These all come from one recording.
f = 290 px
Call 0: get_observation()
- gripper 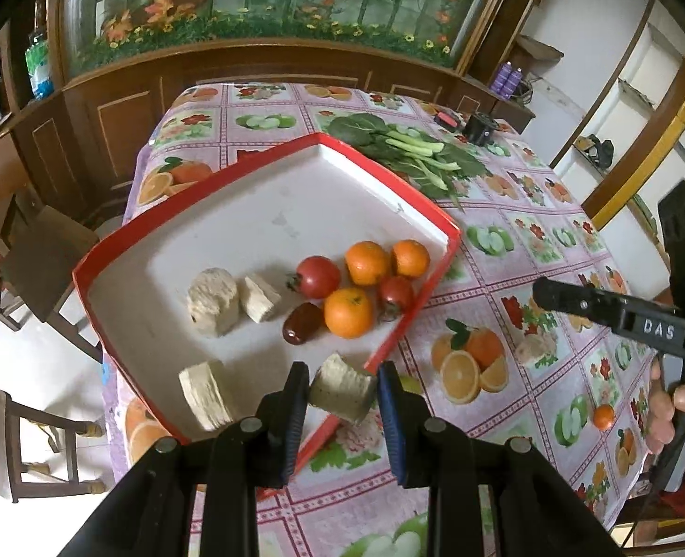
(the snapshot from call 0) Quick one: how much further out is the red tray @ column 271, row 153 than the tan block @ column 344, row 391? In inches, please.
The distance from the camera to the red tray @ column 271, row 153 minus the distance to the tan block @ column 344, row 391 comes out to 6.6 inches.

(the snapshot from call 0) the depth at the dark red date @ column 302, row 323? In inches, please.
From the lens, the dark red date @ column 302, row 323 is about 7.2 inches away.

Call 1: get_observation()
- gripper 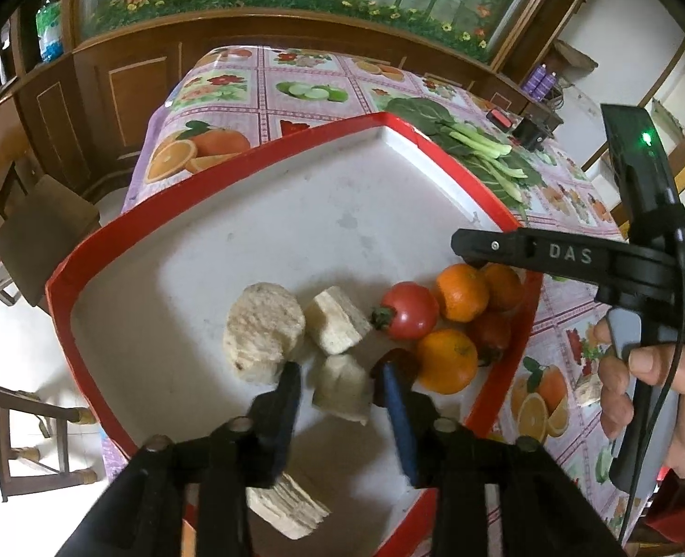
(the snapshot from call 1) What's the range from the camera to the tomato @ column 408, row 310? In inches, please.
The estimated depth of the tomato @ column 408, row 310 from the camera is 5.5 inches.

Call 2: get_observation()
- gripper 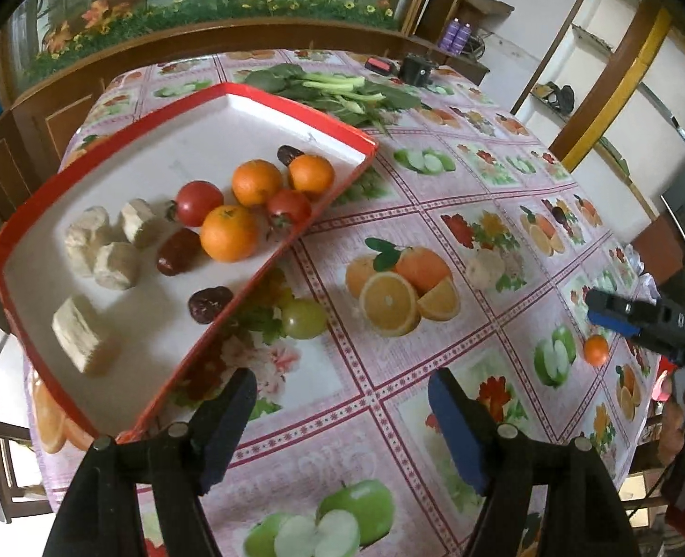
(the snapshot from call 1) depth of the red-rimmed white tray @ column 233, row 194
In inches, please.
The depth at the red-rimmed white tray @ column 233, row 194 is 6.5 inches.

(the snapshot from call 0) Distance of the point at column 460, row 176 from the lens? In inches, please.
The camera is separated from the point at column 460, row 176 by 15.6 inches.

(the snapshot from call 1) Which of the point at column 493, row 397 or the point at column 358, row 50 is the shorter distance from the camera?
For the point at column 493, row 397 versus the point at column 358, row 50, closer to the camera is the point at column 493, row 397.

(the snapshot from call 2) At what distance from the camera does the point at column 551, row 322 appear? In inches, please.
The point at column 551, row 322 lies at roughly 8.8 inches from the camera.

